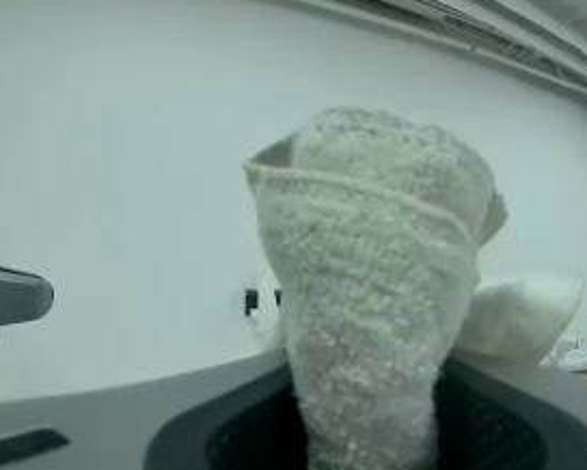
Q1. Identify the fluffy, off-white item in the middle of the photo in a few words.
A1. A terry cloth towel

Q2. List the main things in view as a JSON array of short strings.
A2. ["fluffy off-white towel", "grey gripper parts", "white wall", "white rounded object in the background"]

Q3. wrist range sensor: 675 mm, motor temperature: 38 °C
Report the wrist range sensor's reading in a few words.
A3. 675 mm

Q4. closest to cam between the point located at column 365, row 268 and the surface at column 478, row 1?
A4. point located at column 365, row 268

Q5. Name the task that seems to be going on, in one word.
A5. Folding

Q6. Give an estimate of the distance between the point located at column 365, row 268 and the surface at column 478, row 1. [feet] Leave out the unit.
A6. 7.0

